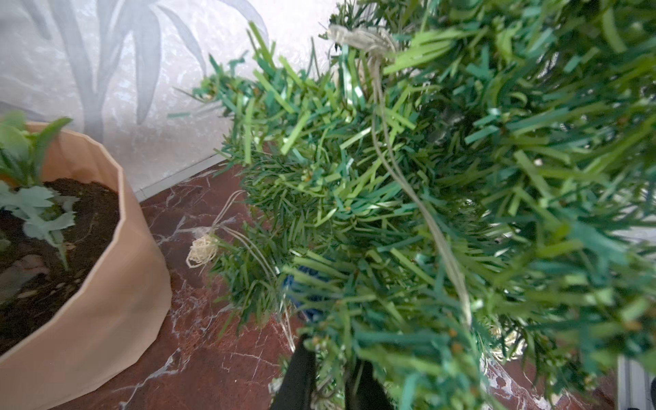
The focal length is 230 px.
**Question:** How far off is the spot at (308, 22) from the spot at (272, 14)? Measure in centimeters.
**Answer:** 8.9 cm.

**Question:** please estimate depth for the spot at (544, 226)
Measure in centimeters.
**Answer:** 6.6 cm.

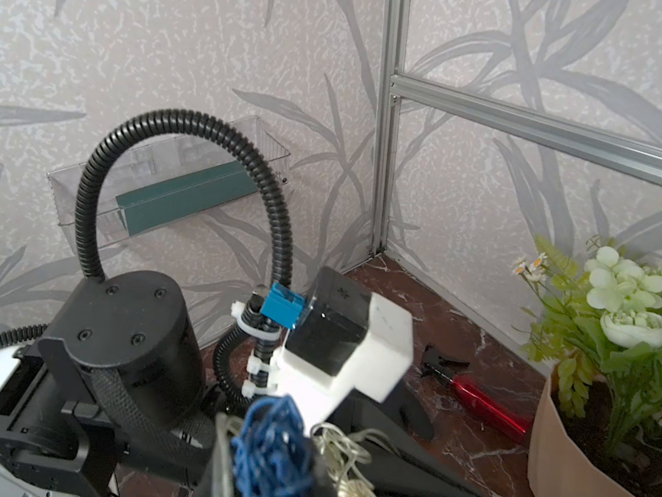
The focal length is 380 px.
**Question:** How far off is the spot at (325, 92) from the spot at (289, 477)? Measure in centimeters.
**Answer:** 73.4 cm.

**Question:** please estimate depth for the spot at (325, 92)
Measure in centimeters.
**Answer:** 74.1 cm.

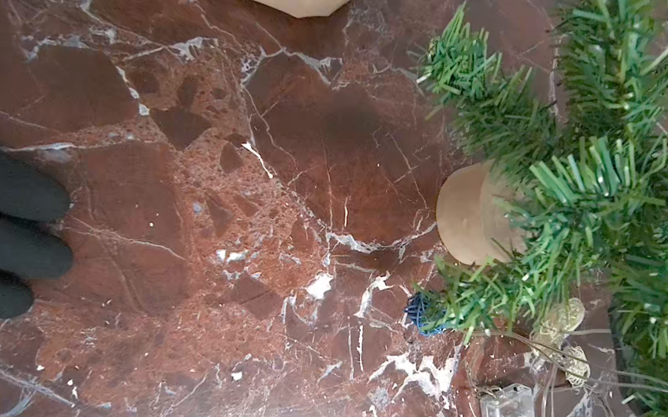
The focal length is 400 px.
**Question:** How far off is the spot at (589, 329) from the spot at (12, 271)? Measure in centimeters.
**Answer:** 50.1 cm.

**Question:** please estimate depth for the spot at (580, 395)
Measure in centimeters.
**Answer:** 40.5 cm.

